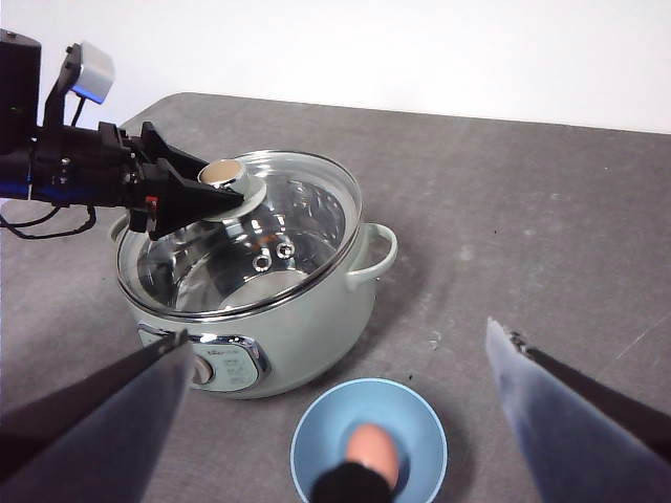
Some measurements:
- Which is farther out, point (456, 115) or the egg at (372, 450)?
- I'd go with point (456, 115).
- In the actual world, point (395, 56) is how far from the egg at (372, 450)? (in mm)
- Approximately 654 millimeters.
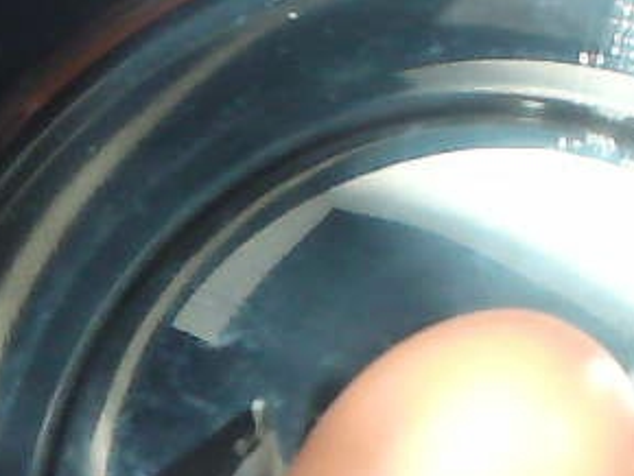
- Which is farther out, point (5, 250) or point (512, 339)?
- I'd go with point (5, 250).
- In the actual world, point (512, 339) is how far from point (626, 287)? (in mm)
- Approximately 54 millimeters.
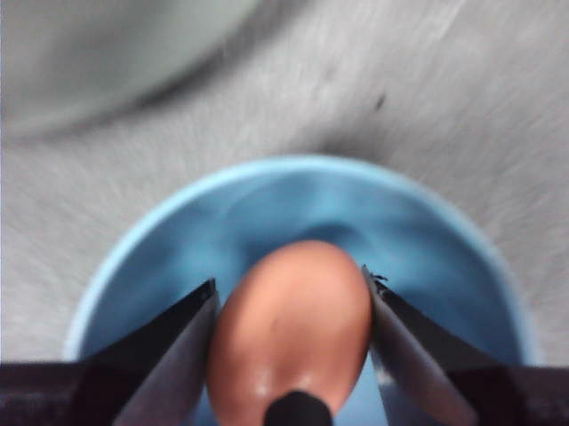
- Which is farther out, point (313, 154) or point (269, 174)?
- I'd go with point (313, 154).
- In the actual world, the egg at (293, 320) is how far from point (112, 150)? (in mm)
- Approximately 108 millimeters.
